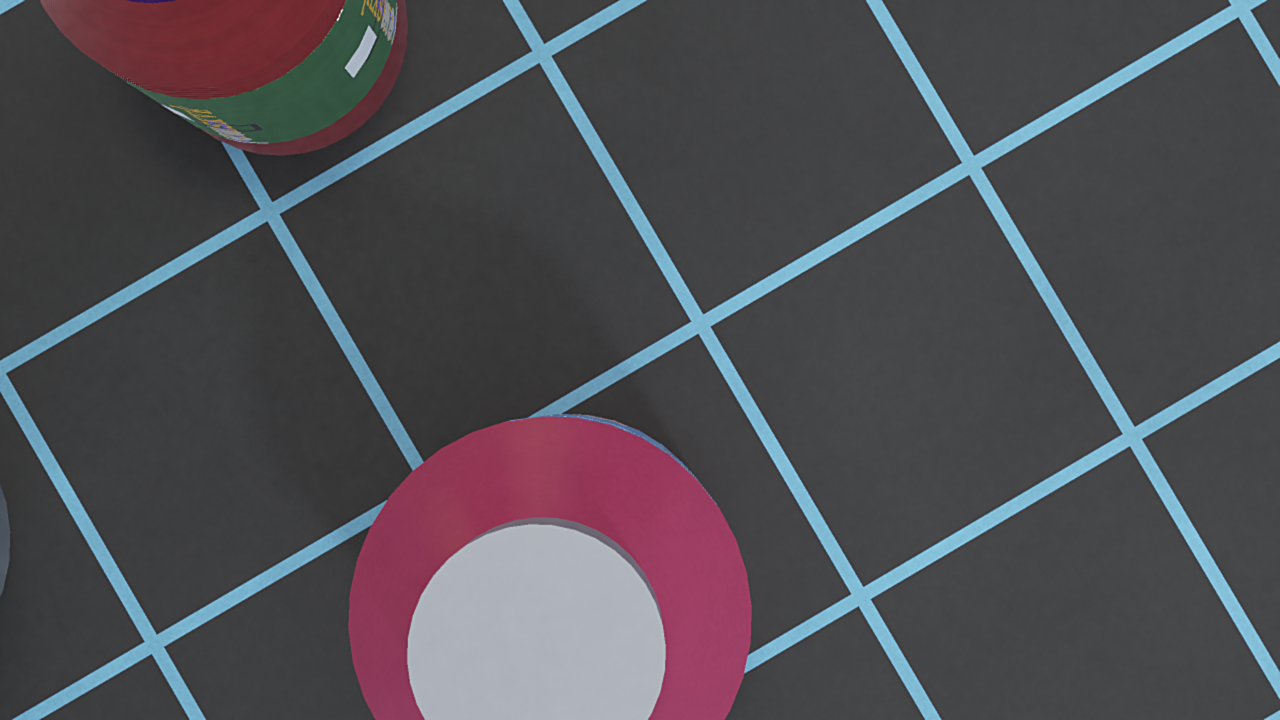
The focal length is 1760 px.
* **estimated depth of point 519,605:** 8.0 inches
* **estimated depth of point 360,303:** 12.5 inches
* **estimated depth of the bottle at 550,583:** 8.0 inches
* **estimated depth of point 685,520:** 9.1 inches
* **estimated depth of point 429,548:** 8.8 inches
